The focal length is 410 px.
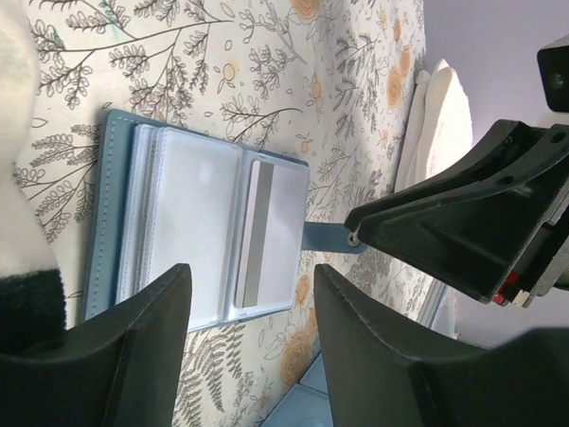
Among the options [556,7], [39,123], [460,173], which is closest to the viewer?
[39,123]

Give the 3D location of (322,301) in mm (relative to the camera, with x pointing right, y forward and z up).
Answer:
(12, 127, -27)

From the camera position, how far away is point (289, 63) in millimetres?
263

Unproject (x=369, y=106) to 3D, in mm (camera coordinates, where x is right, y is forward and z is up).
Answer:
(76, 374, 97)

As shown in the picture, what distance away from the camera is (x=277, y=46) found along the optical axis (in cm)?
25.1

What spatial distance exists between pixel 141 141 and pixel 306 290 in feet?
0.637

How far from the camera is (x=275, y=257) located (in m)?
0.258

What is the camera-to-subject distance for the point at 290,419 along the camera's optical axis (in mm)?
286

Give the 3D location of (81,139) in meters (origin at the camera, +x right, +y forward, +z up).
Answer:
(-0.079, 0.153, 0.029)

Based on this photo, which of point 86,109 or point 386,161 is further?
point 386,161

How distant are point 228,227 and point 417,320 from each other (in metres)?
0.483

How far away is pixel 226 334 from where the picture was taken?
242 mm

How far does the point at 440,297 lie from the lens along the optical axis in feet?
2.326

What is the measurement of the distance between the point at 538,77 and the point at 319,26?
37.2 centimetres

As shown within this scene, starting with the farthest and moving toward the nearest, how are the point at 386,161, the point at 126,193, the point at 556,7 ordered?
the point at 556,7 → the point at 386,161 → the point at 126,193

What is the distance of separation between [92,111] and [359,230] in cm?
14.5

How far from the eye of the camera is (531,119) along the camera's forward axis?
55.7cm

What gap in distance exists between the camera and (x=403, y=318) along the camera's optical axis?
0.094 meters

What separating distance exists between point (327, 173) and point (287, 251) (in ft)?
0.280

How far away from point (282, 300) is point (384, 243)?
0.269ft

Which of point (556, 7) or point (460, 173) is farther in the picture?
point (556, 7)

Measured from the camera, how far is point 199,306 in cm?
20.4

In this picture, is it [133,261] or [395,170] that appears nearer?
[133,261]
